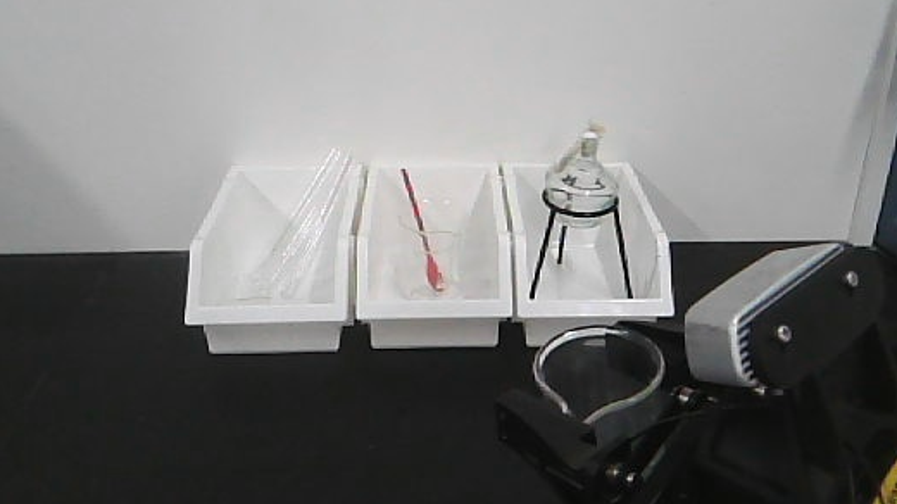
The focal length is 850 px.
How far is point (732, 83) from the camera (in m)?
0.987
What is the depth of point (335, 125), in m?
0.990
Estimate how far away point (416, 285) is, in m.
0.967
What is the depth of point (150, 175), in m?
1.012
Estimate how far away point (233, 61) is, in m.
0.951
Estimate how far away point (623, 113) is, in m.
0.994
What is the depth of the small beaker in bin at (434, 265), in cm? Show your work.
Actual span ≈ 7.0 cm
Endpoints: (404, 265), (464, 265)
Span in the image = 464 − 404 = 60 px
Distance from the camera = focal length × actual span / span in the image = 850 × 7.0 / 60 = 99.2 cm
